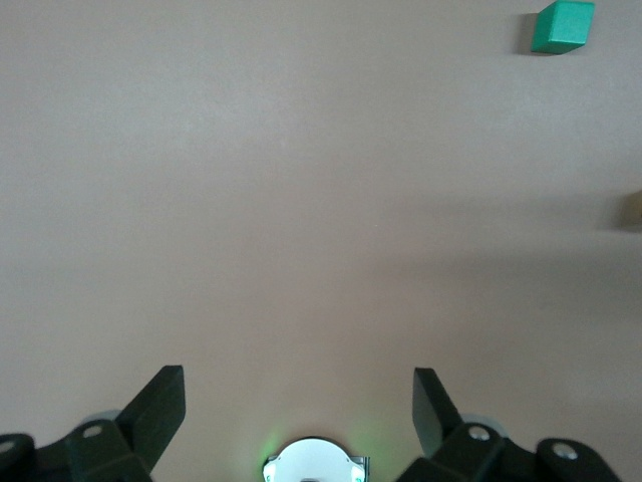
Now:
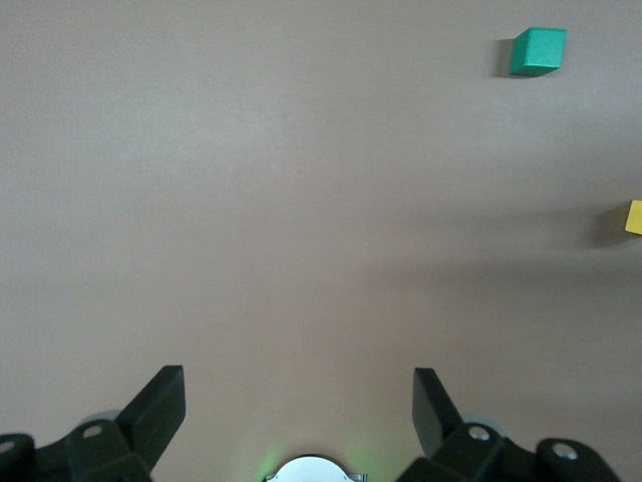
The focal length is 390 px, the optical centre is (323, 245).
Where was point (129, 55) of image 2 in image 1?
[133, 22]
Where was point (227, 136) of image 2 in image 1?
[234, 110]
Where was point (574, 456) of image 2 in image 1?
on the gripper
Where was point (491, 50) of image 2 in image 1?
[513, 25]
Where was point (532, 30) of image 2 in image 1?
[558, 4]
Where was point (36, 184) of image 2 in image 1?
[36, 157]
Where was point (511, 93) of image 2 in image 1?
[531, 72]
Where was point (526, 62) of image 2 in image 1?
[550, 38]
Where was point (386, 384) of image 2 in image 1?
[392, 368]
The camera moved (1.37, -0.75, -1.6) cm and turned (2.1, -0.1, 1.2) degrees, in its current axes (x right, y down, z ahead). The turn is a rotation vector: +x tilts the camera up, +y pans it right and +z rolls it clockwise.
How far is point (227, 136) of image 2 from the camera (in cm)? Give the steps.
Match in image 1: (234, 110)
Lens distortion: small
Corrected for the turn = (234, 110) rotated by (-2.1, 0.1, -1.2) degrees = (233, 128)
Parallax in y = 128 - 136 = -8 px, too small to triangulate
Depth by eye ≈ 60.4 cm
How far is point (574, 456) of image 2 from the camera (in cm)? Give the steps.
Match in image 1: it moves with the camera, so can't triangulate
Depth by eye ≈ 9.3 cm
